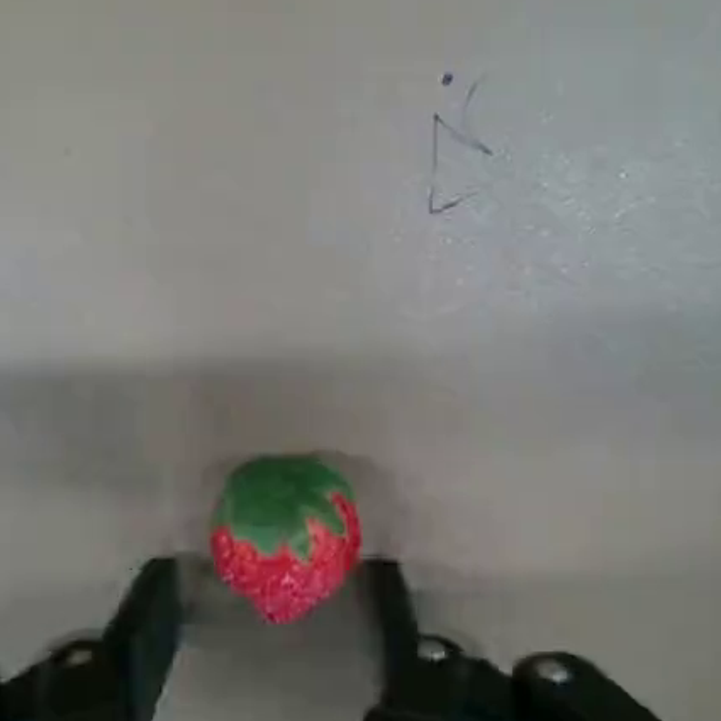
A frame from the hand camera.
> How far should the jaws open to grab the strawberry at (285, 540)? I need it in cm.
3.4 cm
